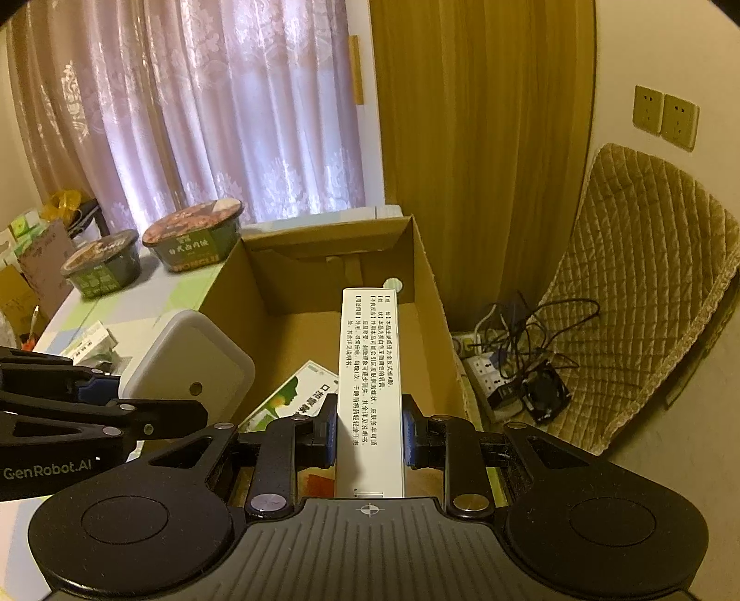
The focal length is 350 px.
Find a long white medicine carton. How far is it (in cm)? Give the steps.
Pixel: (370, 370)
Edge pixels: (338, 391), (402, 390)
Apparent size = √((402 − 338)² + (391 − 390)²) = 64 px
Physical size ≈ 2.4 cm
Distance = focal length × physical size / apparent size = 350 × 2.4 / 64 = 13.1 cm
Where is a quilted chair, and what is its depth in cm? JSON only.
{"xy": [648, 286], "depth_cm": 47.0}
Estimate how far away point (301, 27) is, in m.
1.007
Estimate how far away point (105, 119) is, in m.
1.059
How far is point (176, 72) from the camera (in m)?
1.037
